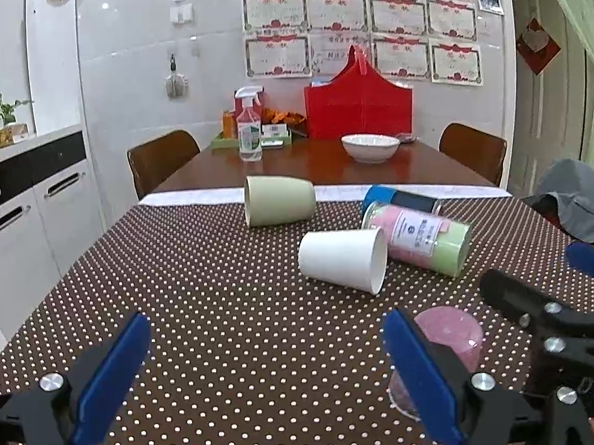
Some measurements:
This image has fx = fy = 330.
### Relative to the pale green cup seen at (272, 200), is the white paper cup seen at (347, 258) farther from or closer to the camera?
closer

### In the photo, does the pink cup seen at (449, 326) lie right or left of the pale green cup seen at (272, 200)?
right

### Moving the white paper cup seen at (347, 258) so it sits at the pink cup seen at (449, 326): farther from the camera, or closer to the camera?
closer

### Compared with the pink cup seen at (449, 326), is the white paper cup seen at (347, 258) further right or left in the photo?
left

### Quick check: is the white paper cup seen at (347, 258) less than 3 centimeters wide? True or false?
false

